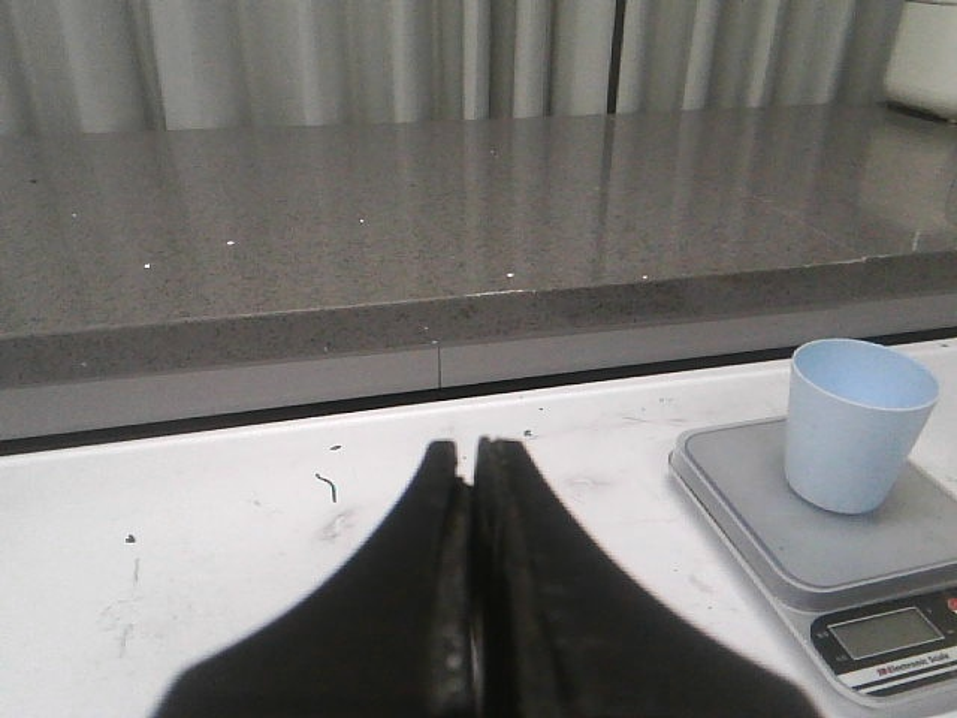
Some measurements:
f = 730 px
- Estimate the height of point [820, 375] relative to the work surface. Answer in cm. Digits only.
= 10.5
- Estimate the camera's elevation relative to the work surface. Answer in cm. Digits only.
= 33.2
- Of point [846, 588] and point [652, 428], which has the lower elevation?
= point [652, 428]
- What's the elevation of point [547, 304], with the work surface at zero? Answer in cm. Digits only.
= 8.0
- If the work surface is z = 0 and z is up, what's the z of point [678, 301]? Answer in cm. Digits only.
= 7.2
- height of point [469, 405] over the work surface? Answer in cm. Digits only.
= 0.0
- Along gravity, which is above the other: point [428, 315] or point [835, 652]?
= point [428, 315]
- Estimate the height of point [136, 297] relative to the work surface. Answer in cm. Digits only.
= 9.5
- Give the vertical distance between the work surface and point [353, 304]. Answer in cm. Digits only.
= 9.4
